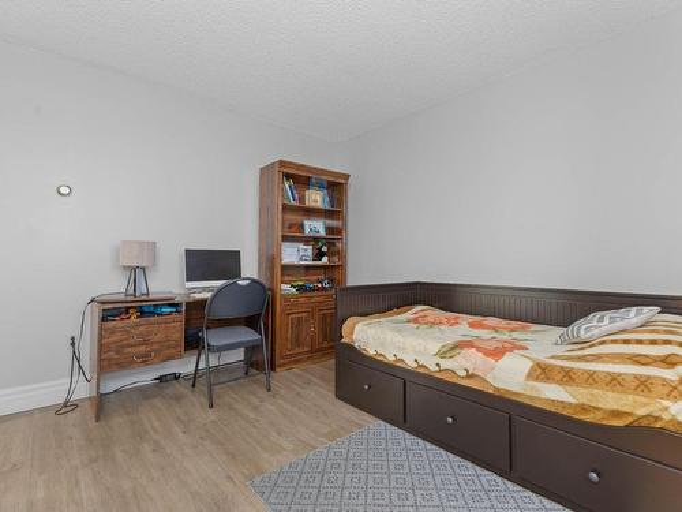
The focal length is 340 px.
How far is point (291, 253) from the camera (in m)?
3.553
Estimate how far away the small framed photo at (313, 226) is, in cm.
373.0
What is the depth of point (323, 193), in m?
3.796
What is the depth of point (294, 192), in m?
3.436
